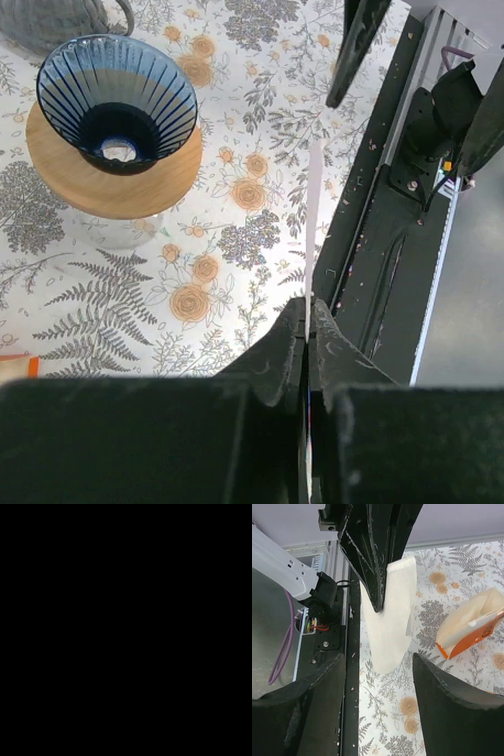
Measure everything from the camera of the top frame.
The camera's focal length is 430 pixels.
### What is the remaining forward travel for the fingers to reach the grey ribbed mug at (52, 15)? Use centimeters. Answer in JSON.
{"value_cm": 36.6}

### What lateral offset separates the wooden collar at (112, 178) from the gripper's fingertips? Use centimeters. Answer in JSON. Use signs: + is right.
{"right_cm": -14.1}

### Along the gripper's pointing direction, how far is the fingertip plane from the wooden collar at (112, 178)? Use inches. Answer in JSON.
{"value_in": 6.1}

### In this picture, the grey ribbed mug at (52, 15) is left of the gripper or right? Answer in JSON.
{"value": "left"}

